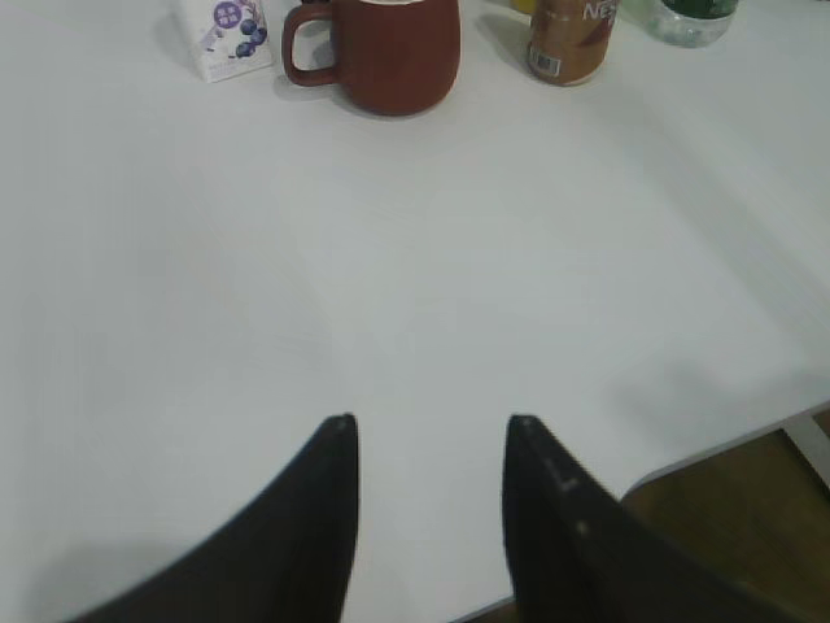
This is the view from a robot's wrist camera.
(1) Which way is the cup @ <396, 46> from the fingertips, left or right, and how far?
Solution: Left 16mm
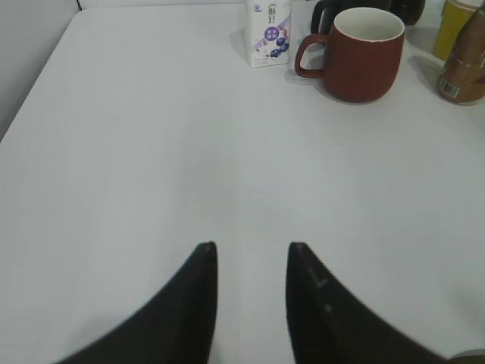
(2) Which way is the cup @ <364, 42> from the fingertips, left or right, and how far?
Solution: Right 123mm
